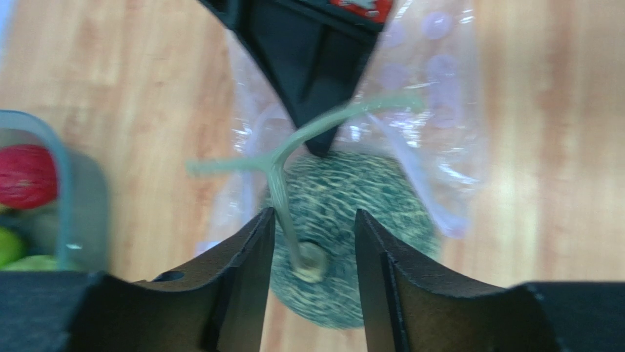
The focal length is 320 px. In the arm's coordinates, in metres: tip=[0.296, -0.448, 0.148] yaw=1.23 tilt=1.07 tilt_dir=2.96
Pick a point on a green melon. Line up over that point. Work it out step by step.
Green melon: at (343, 182)
Where the gripper would land: (330, 221)
Error right in the picture ≈ 0.007 m
Error up in the picture ≈ 0.023 m
Picture right, in the arm's axes = (cos(yaw), sin(yaw)) = (cos(1.23), sin(1.23)) = (0.334, 0.942)
Picture up, in the arm's axes = (-sin(yaw), cos(yaw)) = (-0.942, 0.334)
Move = error right × picture right + error up × picture up = 0.007 × (0.334, 0.942) + 0.023 × (-0.942, 0.334) = (-0.019, 0.014) m
Goal = tip + move = (0.296, -0.448) + (-0.019, 0.014) = (0.277, -0.434) m
Distance to move = √((-0.019)² + 0.014²) = 0.024 m
Lined up before the move (within 0.02 m)? 0.024 ≥ 0.02, so no
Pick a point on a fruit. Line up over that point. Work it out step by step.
Fruit: at (27, 163)
Where the gripper would land: (330, 221)
Error right in the picture ≈ -0.315 m
Error up in the picture ≈ 0.059 m
Picture right, in the arm's axes = (cos(yaw), sin(yaw)) = (cos(1.23), sin(1.23)) = (0.334, 0.942)
Picture up, in the arm's axes = (-sin(yaw), cos(yaw)) = (-0.942, 0.334)
Move = error right × picture right + error up × picture up = -0.315 × (0.334, 0.942) + 0.059 × (-0.942, 0.334) = (-0.161, -0.277) m
Goal = tip + move = (0.296, -0.448) + (-0.161, -0.277) = (0.135, -0.725) m
Distance to move = √((-0.161)² + (-0.277)²) = 0.320 m
Lined up before the move (within 0.02 m)? 0.320 ≥ 0.02, so no
